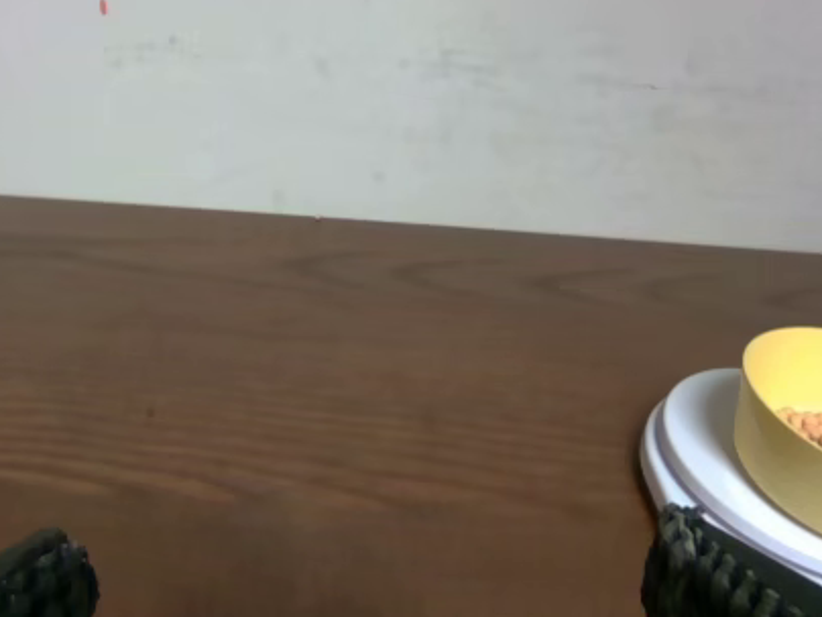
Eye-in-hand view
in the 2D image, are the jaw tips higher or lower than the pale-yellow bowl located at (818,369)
Lower.
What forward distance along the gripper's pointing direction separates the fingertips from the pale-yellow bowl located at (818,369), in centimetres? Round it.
Around 22 centimetres.
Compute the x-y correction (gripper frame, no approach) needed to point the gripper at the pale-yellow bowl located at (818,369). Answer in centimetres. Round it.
23 centimetres to the right and 9 centimetres down.
